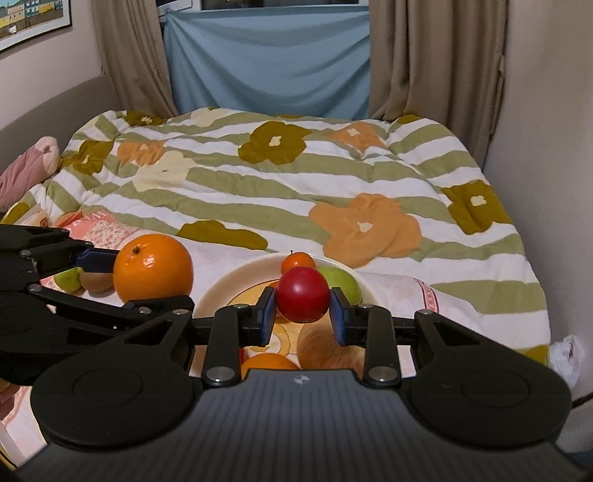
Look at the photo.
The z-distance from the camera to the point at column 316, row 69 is 1228 mm.
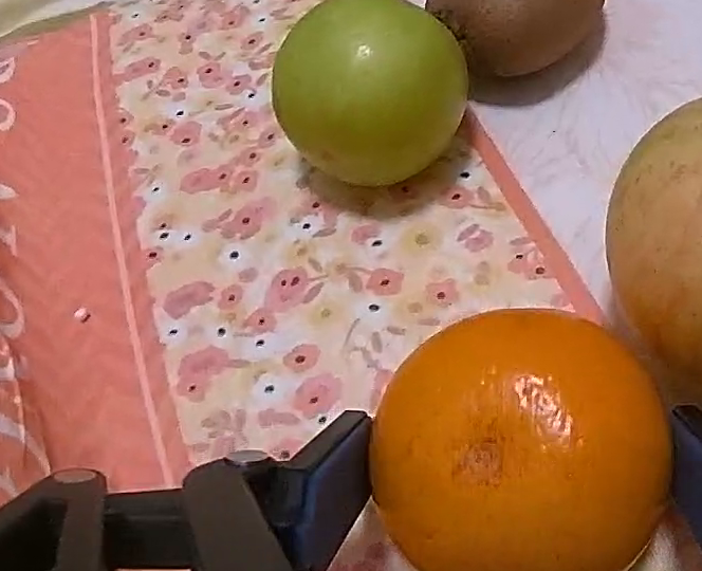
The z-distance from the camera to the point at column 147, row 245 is 230 mm.
